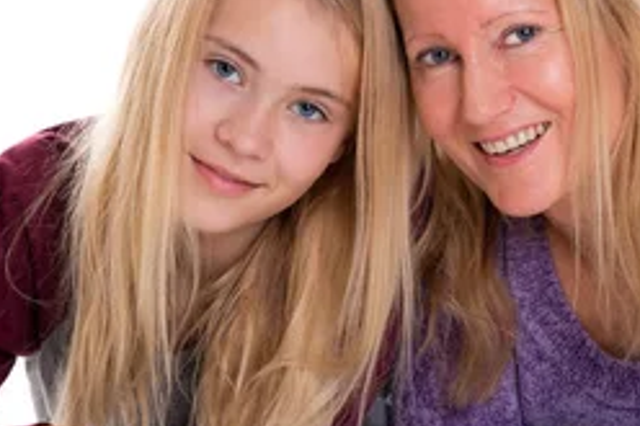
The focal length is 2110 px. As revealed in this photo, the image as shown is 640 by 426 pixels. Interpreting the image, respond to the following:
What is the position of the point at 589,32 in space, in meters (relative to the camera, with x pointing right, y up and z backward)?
(0.32, 0.22, -2.50)

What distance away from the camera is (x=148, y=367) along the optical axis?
271 cm

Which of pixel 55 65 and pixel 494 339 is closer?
pixel 494 339

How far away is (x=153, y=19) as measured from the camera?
2.64 metres

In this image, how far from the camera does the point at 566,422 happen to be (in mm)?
2723

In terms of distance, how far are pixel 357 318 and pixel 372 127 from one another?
25cm

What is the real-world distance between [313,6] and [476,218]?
1.34ft

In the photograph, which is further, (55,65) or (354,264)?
(55,65)

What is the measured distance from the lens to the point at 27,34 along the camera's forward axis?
4839mm

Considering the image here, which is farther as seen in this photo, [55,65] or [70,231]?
[55,65]

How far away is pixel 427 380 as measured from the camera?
9.02 ft

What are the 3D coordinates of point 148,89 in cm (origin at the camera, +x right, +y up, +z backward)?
(-21, 15, -261)

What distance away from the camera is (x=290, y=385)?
2646 mm

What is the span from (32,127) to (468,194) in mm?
2279

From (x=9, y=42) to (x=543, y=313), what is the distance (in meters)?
2.40

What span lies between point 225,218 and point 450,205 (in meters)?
0.33

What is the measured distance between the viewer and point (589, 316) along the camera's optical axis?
272 centimetres

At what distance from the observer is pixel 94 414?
271 centimetres

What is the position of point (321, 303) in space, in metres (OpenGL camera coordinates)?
(0.00, -0.12, -2.70)

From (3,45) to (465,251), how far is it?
2.30 m

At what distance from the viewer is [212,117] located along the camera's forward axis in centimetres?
261
